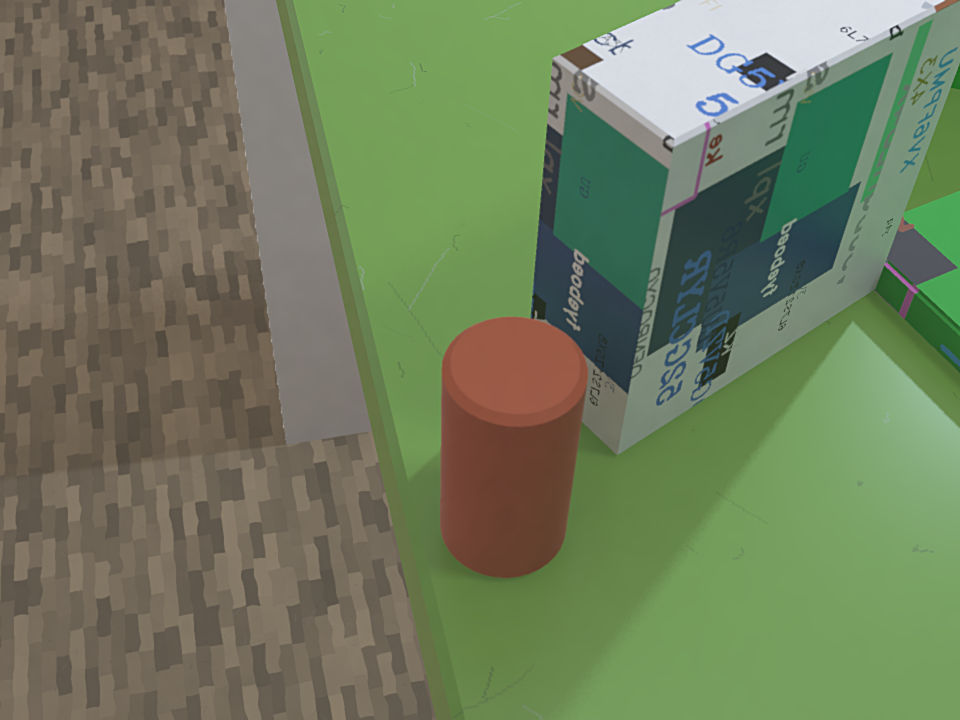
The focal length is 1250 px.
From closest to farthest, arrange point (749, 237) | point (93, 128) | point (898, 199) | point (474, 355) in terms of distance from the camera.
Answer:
point (474, 355)
point (749, 237)
point (898, 199)
point (93, 128)

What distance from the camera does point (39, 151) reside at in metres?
1.40

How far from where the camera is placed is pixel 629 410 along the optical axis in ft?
0.80

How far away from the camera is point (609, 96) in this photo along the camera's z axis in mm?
202

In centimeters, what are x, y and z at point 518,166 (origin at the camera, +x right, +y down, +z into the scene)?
(1.0, -4.9, 31.4)

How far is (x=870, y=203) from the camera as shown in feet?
0.84

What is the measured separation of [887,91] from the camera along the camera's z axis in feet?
0.75

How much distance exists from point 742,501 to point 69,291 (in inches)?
43.70

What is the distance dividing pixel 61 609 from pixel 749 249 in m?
0.90

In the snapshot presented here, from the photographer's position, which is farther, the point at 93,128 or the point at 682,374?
the point at 93,128

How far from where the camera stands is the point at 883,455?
0.840 ft

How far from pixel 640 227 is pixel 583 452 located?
0.197ft

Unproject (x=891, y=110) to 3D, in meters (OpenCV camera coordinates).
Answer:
(0.077, -0.047, 0.235)

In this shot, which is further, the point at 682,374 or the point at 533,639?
the point at 682,374

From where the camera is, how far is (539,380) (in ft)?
0.67

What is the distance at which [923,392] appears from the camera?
268 millimetres

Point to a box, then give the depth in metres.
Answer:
[727, 186], 0.213 metres

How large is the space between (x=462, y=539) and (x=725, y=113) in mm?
88
